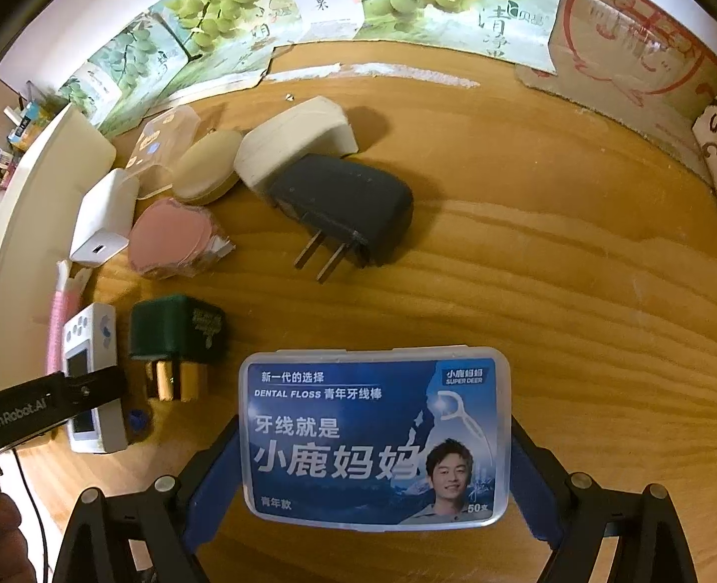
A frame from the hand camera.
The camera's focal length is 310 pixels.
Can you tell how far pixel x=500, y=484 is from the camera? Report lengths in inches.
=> Approximately 2.8in
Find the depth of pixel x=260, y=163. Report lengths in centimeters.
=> Approximately 13.4cm
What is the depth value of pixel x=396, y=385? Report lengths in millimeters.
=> Approximately 85mm
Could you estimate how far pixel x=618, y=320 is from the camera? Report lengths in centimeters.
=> Approximately 10.7cm
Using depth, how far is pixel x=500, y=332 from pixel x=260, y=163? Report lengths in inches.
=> Approximately 5.2in
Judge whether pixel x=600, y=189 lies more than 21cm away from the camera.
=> No
